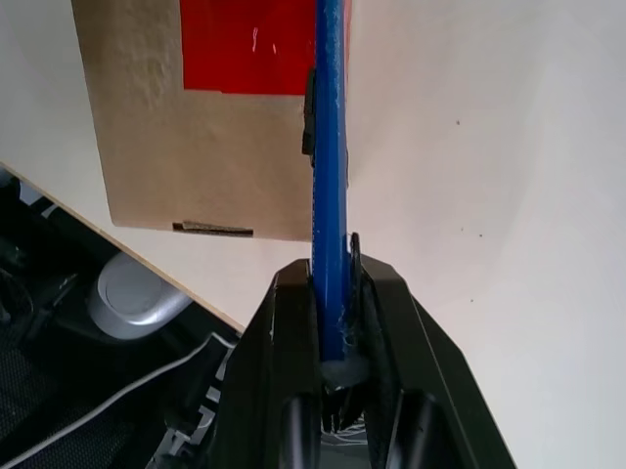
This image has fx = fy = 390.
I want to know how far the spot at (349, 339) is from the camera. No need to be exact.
74 mm

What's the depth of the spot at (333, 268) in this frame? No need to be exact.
77 mm

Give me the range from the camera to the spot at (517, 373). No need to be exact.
232 mm

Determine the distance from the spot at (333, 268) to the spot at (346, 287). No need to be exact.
5 mm

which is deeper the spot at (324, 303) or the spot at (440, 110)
the spot at (440, 110)

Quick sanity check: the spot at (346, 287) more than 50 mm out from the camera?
yep

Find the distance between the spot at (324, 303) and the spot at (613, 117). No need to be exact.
174 mm

